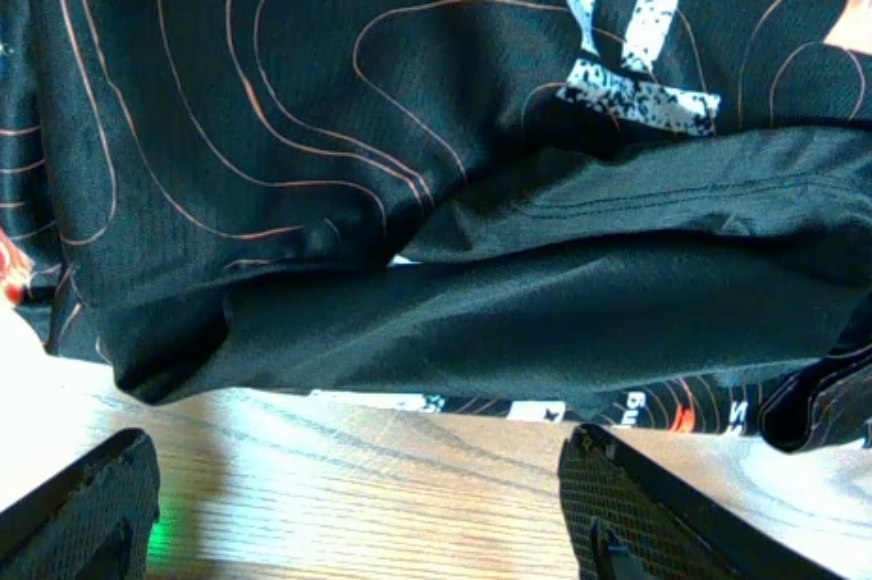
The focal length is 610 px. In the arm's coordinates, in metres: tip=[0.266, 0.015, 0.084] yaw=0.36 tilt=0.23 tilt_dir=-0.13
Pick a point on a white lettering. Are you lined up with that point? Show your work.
White lettering: pixel (639, 16)
Spot straight below the gripper: (299, 217)
Offset right in the image ≈ 0.094 m
Offset up in the image ≈ 0.045 m
Image right, in the arm's axes = (cos(yaw), sin(yaw)) = (cos(0.36), sin(0.36)) = (0.936, 0.352)
Image up, in the arm's axes = (-sin(yaw), cos(yaw)) = (-0.352, 0.936)
Move = offset right × image right + offset up × image up = 0.094 × (0.936, 0.352) + 0.045 × (-0.352, 0.936) = (0.072, 0.075) m
Goal = tip + move = (0.266, 0.015) + (0.072, 0.075) = (0.338, 0.090) m
Length of the move = √(0.072² + 0.075²) = 0.104 m
Lined up (within 0.02 m)? 0.104 ≥ 0.02, so no
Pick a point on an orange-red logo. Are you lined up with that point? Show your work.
Orange-red logo: pixel (855, 12)
Spot straight below the gripper: (299, 217)
Offset right in the image ≈ 0.163 m
Offset up in the image ≈ 0.044 m
Image right, in the arm's axes = (cos(yaw), sin(yaw)) = (cos(0.36), sin(0.36)) = (0.936, 0.352)
Image up, in the arm's axes = (-sin(yaw), cos(yaw)) = (-0.352, 0.936)
Move = offset right × image right + offset up × image up = 0.163 × (0.936, 0.352) + 0.044 × (-0.352, 0.936) = (0.137, 0.099) m
Goal = tip + move = (0.266, 0.015) + (0.137, 0.099) = (0.403, 0.114) m
Length of the move = √(0.137² + 0.099²) = 0.169 m
Lined up (within 0.02 m)? 0.169 ≥ 0.02, so no
